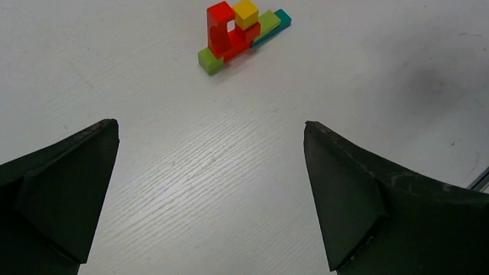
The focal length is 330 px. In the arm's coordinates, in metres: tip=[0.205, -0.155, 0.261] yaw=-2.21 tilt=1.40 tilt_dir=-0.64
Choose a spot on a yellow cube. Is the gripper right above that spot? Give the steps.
Yellow cube: at (245, 10)
Where the gripper would land: (207, 217)
Gap right in the image ≈ 0.040 m
Gap up in the image ≈ 0.233 m
Image right, in the arm's axes = (cos(yaw), sin(yaw)) = (cos(-2.21), sin(-2.21)) = (-0.597, -0.803)
Image up, in the arm's axes = (-sin(yaw), cos(yaw)) = (0.803, -0.597)
Move = gap right × image right + gap up × image up = 0.040 × (-0.597, -0.803) + 0.233 × (0.803, -0.597) = (0.163, -0.171) m
Target = tip + move = (0.205, -0.155) + (0.163, -0.171) = (0.368, -0.326) m
Distance to move = √(0.163² + (-0.171)²) = 0.236 m
Lined up (within 0.02 m)? 0.236 ≥ 0.02, so no
